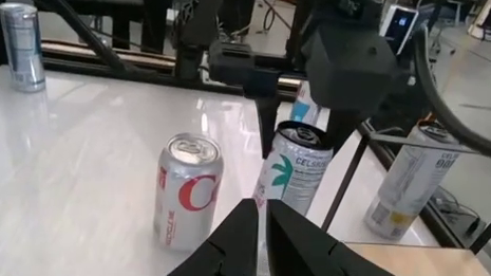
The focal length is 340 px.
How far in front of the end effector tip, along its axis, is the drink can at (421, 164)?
27.2 centimetres
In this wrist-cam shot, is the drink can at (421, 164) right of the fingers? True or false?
true
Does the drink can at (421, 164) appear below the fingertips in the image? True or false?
false
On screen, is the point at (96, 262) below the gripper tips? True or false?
true
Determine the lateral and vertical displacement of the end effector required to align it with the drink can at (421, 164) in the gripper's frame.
21.1 centimetres to the right; 9.3 centimetres down
